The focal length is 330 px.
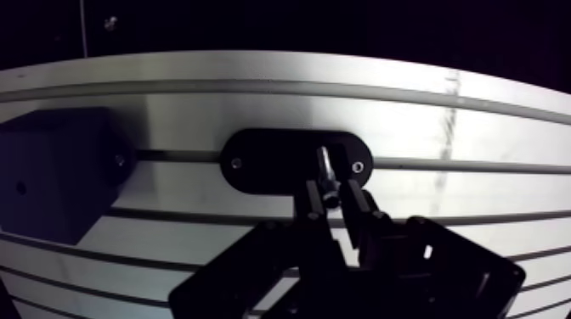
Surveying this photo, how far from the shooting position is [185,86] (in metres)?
0.216

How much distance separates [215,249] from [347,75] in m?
0.167

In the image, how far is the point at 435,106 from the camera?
21.2 centimetres

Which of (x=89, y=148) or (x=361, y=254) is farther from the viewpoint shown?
(x=89, y=148)

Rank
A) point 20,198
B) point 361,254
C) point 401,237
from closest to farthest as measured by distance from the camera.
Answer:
point 401,237 < point 361,254 < point 20,198

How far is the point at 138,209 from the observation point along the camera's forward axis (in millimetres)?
249

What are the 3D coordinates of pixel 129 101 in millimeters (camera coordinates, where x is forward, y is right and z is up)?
(214, -102, 44)

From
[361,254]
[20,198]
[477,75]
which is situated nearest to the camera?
[361,254]

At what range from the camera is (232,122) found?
21.9cm

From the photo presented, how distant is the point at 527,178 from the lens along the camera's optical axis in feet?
0.755

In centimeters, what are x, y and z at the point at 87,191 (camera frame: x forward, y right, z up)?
(18.9, -12.2, -1.9)

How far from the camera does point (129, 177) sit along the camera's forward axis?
234 mm

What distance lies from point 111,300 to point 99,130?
0.186 m

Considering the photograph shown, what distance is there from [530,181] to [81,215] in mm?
364

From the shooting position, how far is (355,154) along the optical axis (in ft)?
0.703

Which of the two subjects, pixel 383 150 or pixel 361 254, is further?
pixel 383 150

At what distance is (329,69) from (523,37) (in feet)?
0.565

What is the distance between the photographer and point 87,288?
28.0 cm

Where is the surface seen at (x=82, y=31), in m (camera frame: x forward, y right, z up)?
(0.198, -0.141, 0.097)

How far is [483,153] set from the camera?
0.222 m

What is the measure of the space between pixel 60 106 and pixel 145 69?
82 mm

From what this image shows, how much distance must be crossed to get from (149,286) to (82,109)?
16.8 cm

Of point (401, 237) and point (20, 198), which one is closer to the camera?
point (401, 237)
